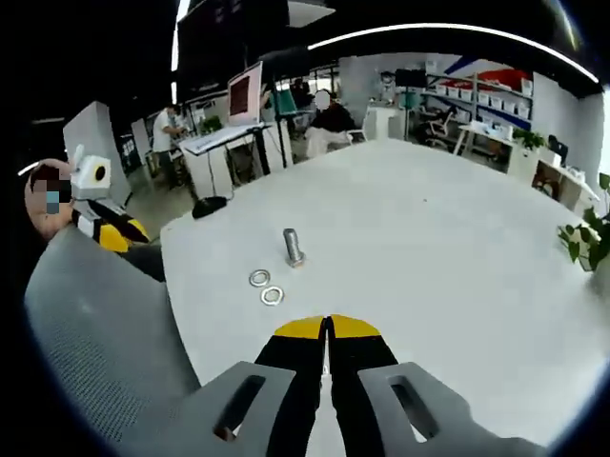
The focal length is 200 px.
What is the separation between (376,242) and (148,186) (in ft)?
16.552

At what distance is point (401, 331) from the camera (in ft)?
0.736

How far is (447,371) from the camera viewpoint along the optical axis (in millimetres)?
163

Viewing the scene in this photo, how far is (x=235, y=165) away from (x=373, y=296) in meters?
2.733

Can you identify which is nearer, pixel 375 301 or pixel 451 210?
pixel 375 301

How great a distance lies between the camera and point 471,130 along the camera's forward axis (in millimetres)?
2144

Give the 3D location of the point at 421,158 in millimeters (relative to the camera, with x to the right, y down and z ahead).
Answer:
(460, -308, 786)

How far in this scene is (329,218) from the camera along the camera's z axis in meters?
0.448

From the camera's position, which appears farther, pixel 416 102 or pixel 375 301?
pixel 416 102

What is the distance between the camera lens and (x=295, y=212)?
0.476 metres

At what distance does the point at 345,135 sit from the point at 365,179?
2028mm

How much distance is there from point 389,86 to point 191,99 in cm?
494.0

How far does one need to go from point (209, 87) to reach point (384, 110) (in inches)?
154.18

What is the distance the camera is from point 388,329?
0.753 ft

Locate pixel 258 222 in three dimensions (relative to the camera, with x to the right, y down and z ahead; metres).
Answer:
(-0.140, -0.011, 0.456)

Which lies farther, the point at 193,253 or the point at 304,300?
the point at 193,253

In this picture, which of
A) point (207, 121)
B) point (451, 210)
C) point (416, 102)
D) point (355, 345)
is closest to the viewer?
point (355, 345)

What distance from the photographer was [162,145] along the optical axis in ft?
6.970

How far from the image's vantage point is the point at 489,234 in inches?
13.86

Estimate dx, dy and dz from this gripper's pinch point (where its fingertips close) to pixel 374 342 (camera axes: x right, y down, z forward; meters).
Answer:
(0.013, -0.005, -0.053)

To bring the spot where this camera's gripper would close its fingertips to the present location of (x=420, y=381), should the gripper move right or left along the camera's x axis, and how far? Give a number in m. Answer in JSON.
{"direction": "right", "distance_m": 0.021}

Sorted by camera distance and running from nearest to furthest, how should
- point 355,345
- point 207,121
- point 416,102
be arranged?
point 355,345
point 207,121
point 416,102

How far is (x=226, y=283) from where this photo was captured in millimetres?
313

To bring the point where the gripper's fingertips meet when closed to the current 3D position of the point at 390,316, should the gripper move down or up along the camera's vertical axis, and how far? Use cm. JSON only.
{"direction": "down", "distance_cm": 6.8}

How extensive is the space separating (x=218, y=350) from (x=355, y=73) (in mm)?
6409

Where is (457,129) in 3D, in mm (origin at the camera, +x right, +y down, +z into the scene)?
(3497, -2452, 3759)

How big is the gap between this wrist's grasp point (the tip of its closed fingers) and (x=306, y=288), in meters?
0.177
